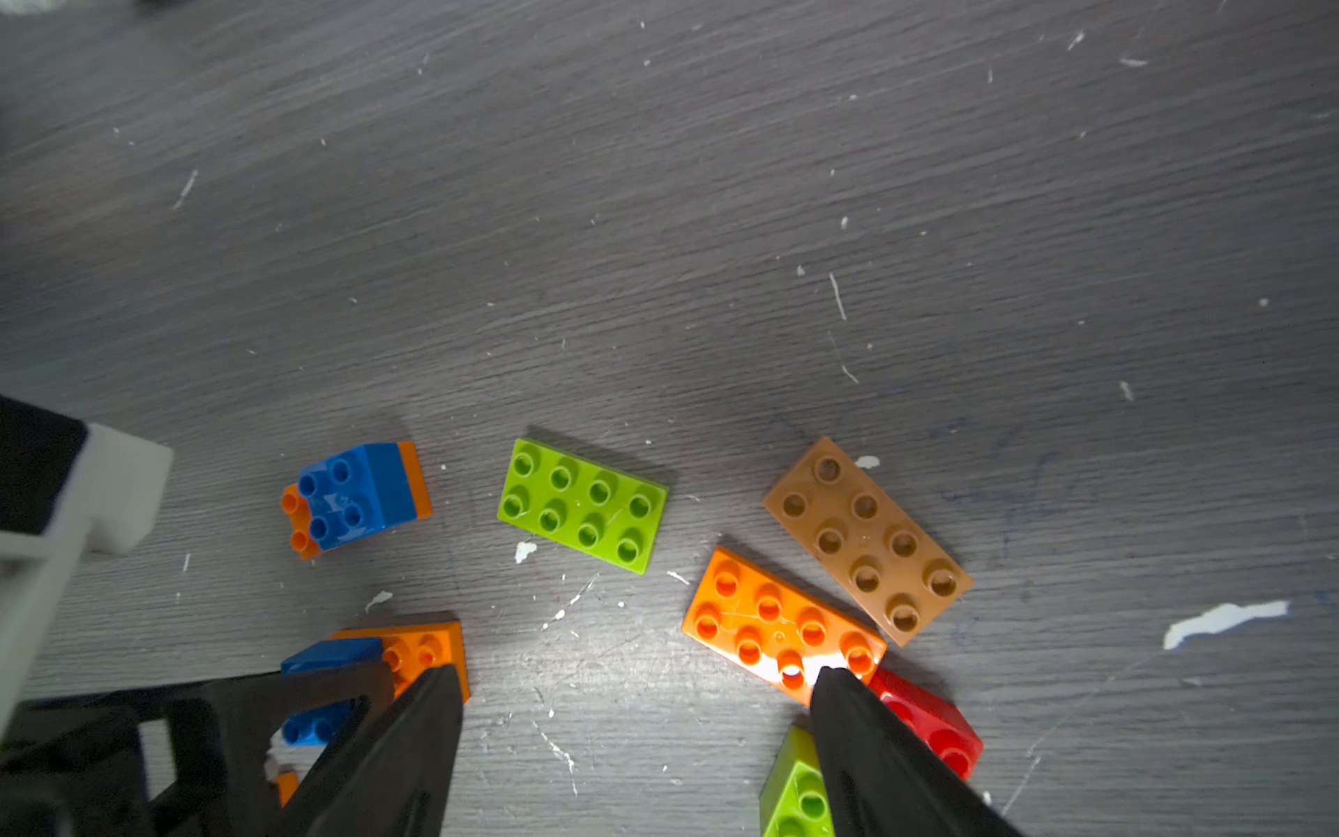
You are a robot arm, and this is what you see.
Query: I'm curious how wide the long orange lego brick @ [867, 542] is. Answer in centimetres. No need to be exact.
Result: That'd be about 3 centimetres.
